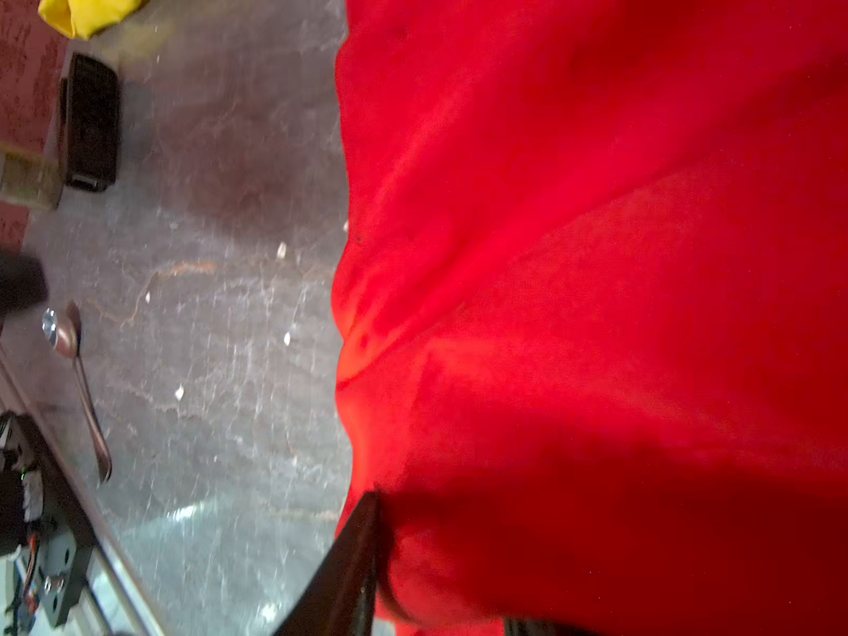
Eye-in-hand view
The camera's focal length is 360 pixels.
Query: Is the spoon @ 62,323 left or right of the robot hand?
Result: left
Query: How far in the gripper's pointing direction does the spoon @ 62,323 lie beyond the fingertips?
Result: approx. 21.3 cm
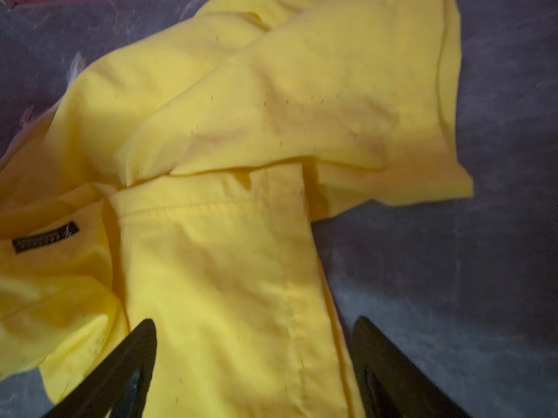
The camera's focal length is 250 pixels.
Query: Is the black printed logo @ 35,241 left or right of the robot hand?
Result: left
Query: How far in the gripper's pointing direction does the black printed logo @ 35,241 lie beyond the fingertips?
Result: approx. 8.6 cm
